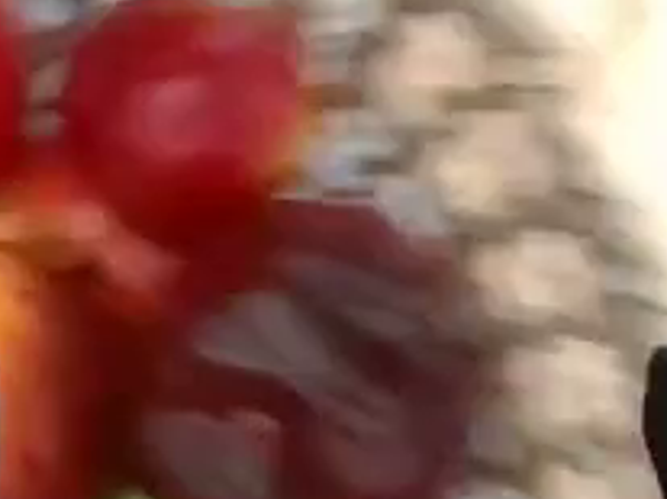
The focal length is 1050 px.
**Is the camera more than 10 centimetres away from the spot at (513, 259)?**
Yep.

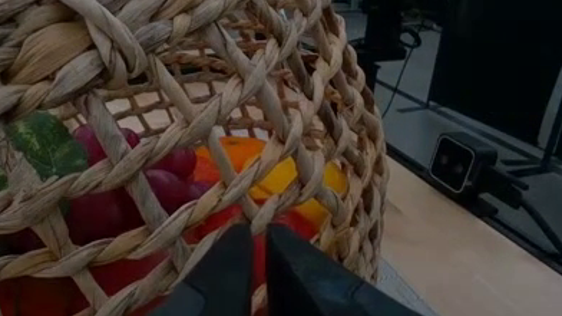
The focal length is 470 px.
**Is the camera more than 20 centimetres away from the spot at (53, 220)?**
Nope.

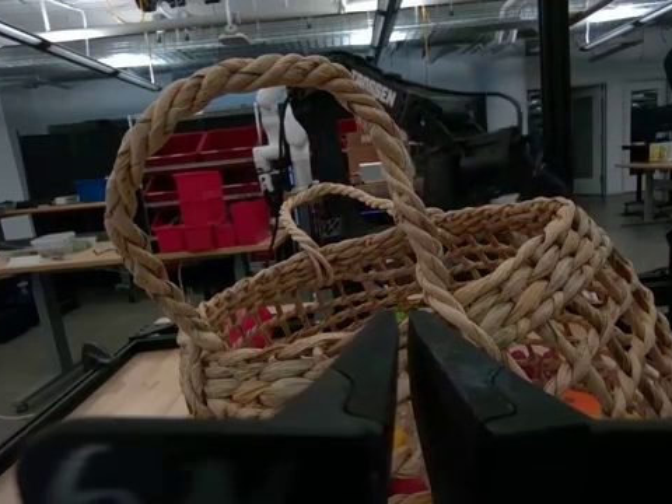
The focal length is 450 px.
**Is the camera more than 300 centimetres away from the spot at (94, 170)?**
Yep.

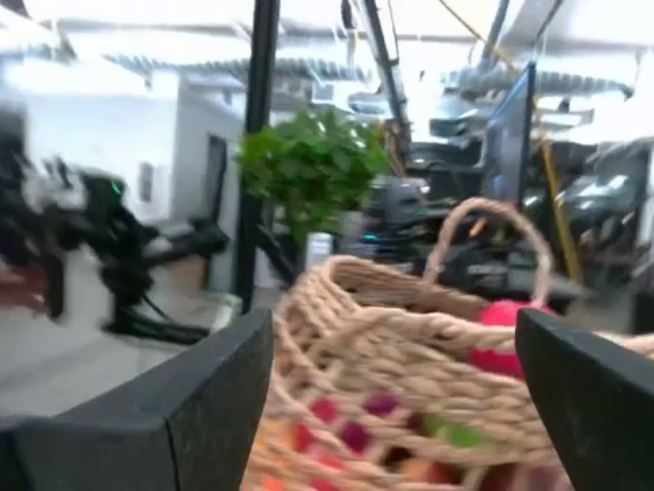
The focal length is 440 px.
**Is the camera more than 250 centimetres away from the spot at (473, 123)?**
Yep.

